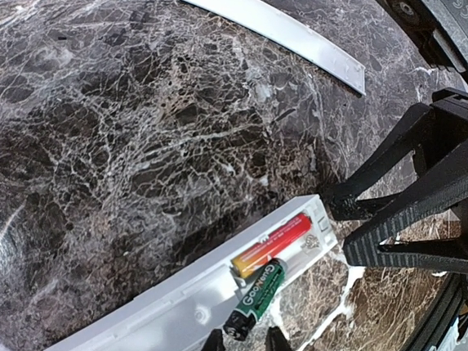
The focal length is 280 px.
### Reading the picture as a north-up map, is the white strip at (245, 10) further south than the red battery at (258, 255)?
No.

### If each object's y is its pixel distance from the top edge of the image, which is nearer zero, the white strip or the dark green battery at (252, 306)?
The white strip.

